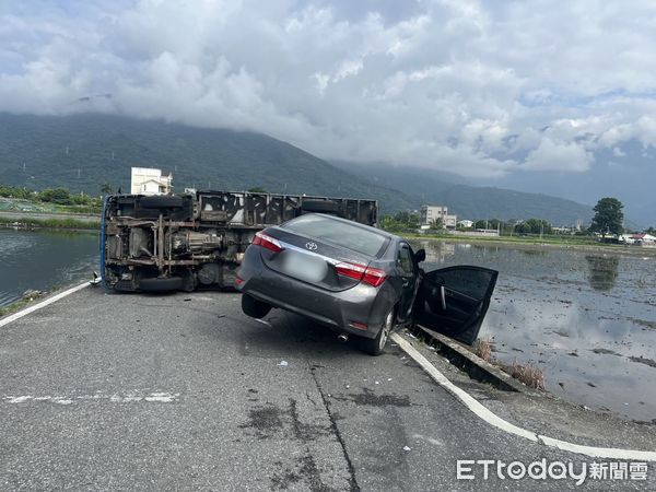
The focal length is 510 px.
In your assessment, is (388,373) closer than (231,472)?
No

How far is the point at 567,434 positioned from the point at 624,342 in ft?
26.9

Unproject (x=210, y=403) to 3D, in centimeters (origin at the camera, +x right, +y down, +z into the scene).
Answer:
(-94, 127, 409)

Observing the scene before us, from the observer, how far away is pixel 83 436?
3.39m

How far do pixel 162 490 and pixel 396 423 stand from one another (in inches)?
72.9

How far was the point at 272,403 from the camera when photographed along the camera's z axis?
4188 mm

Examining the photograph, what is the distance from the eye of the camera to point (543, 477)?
3.28 metres

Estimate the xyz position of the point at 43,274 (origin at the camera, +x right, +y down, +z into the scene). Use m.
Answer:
(-9.08, 0.92, 16.27)

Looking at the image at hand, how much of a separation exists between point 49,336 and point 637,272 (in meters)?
35.7

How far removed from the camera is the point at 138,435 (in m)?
3.44

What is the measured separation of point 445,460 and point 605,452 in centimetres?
128

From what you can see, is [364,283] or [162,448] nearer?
[162,448]

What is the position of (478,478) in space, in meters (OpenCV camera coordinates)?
(0.94, 1.46, 3.21)

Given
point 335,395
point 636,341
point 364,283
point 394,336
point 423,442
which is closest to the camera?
point 423,442

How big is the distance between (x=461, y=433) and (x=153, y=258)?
259 inches

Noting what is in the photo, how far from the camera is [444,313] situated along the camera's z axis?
7.70 m

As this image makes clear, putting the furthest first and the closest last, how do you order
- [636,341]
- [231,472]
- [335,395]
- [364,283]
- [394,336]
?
[636,341] → [394,336] → [364,283] → [335,395] → [231,472]

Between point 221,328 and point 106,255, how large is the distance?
3.52 metres

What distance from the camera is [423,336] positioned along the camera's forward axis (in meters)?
8.13

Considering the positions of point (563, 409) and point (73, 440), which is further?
point (563, 409)

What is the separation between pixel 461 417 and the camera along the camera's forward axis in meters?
4.19

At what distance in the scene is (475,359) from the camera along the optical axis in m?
6.49

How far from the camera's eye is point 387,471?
3188mm
